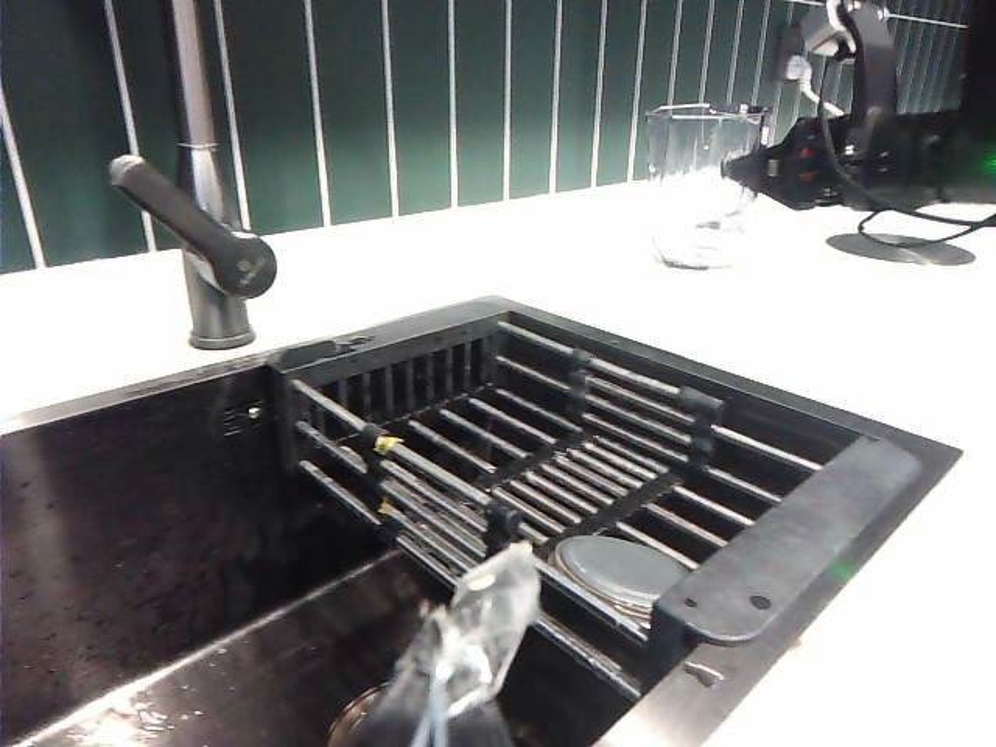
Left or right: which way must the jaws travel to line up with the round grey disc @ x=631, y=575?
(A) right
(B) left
A
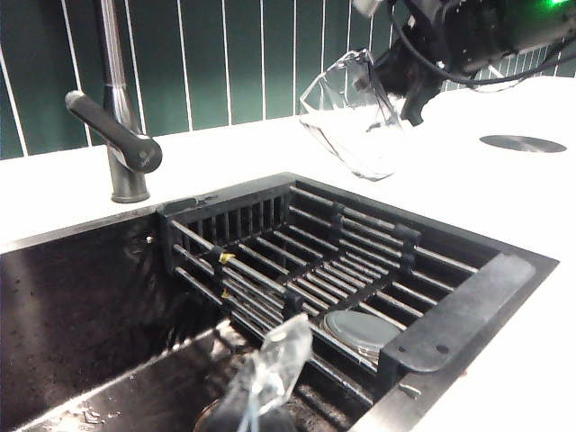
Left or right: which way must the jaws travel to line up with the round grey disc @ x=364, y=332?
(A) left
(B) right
B
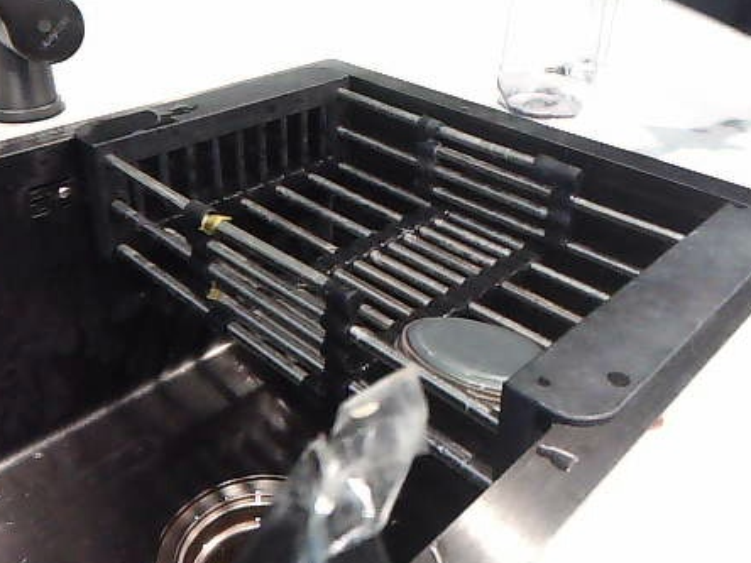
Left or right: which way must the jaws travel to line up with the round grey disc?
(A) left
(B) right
B
